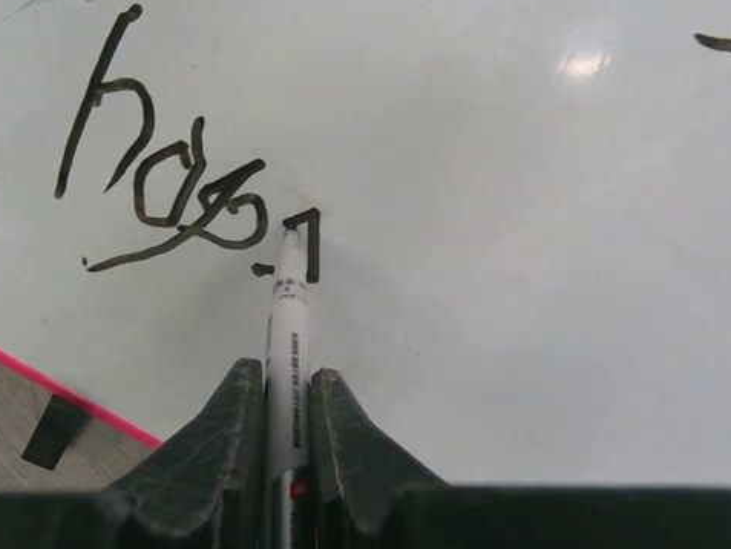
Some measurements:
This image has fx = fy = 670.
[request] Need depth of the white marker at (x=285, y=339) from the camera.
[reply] Roughly 14.5cm.
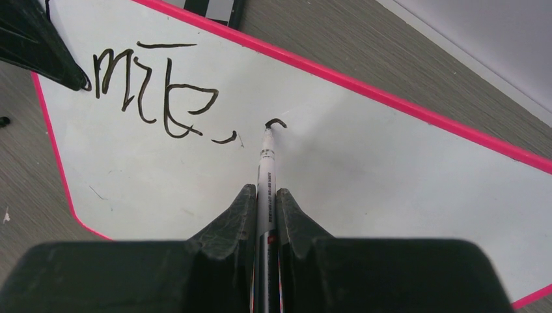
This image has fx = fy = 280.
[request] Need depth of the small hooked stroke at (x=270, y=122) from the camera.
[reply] Roughly 18.0cm.
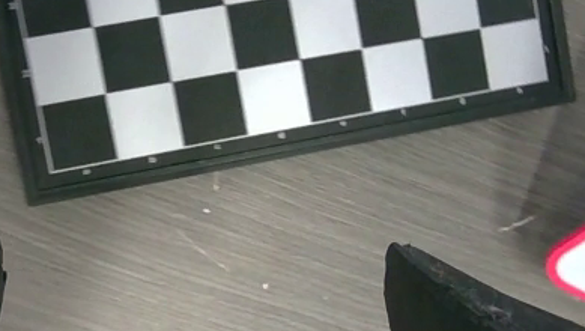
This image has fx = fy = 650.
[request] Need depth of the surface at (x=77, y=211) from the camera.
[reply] Roughly 35.1cm.
